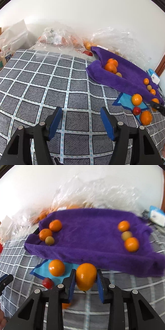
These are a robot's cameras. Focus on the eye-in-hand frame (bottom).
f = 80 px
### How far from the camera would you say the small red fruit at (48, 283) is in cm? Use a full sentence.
The range from the camera to the small red fruit at (48, 283) is 12.3 centimeters.

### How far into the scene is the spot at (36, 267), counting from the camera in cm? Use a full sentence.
Measured from the camera, the spot at (36, 267) is 16.5 centimeters away.

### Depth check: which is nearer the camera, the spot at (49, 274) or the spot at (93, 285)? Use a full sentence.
In the depth comparison of the spot at (49, 274) and the spot at (93, 285), the closer one is the spot at (93, 285).

